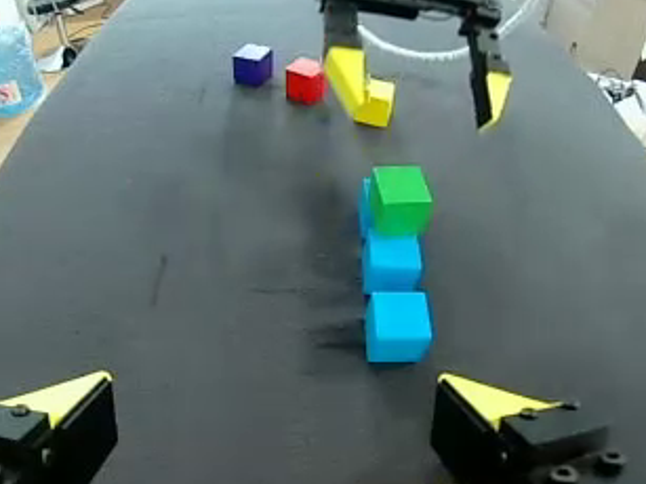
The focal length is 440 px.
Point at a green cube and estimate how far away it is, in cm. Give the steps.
Pixel: (400, 194)
Edges: (401, 167), (401, 234)
Size in pixels = 234 - 167 = 67 px
Actual size ~ 4.0 cm
Distance from the camera = focal length * actual size / size in pixels = 440 * 4.0 / 67 = 26.3 cm
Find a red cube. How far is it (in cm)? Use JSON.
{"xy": [306, 85], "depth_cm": 39.7}
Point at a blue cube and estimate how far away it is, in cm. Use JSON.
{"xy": [400, 335], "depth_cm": 21.8}
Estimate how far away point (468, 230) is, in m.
0.303
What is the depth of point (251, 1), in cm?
60.7
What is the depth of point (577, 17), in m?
1.511
